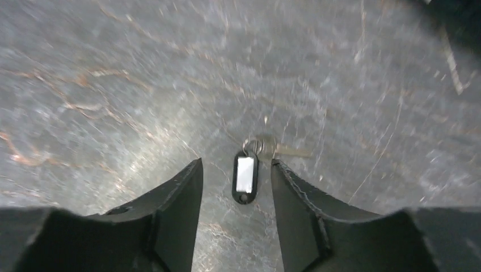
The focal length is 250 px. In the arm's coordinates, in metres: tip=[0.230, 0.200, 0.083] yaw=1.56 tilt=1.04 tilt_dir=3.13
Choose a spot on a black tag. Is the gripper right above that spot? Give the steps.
Black tag: at (246, 162)
Where the gripper would land: (237, 167)
Error right in the image ~ 0.008 m
Error up in the image ~ 0.003 m
Image right, in the arm's axes = (cos(yaw), sin(yaw)) = (cos(1.56), sin(1.56)) = (0.011, 1.000)
Image up, in the arm's axes = (-sin(yaw), cos(yaw)) = (-1.000, 0.011)
Move = error right * image right + error up * image up = 0.008 * (0.011, 1.000) + 0.003 * (-1.000, 0.011) = (-0.003, 0.008) m
Goal = tip + move = (0.230, 0.200) + (-0.003, 0.008) = (0.227, 0.208) m
Length of the move = sqrt((-0.003)**2 + 0.008**2) = 0.009 m
Lined up (within 0.02 m)? 0.009 < 0.02, so yes
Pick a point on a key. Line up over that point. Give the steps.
Key: at (268, 147)
Where the gripper would land: (237, 167)
Error right in the image ~ 0.028 m
Error up in the image ~ 0.017 m
Image right, in the arm's axes = (cos(yaw), sin(yaw)) = (cos(1.56), sin(1.56)) = (0.011, 1.000)
Image up, in the arm's axes = (-sin(yaw), cos(yaw)) = (-1.000, 0.011)
Move = error right * image right + error up * image up = 0.028 * (0.011, 1.000) + 0.017 * (-1.000, 0.011) = (-0.017, 0.028) m
Goal = tip + move = (0.230, 0.200) + (-0.017, 0.028) = (0.213, 0.228) m
Length of the move = sqrt((-0.017)**2 + 0.028**2) = 0.033 m
Already lined up (within 0.02 m)? 0.033 >= 0.02, so no
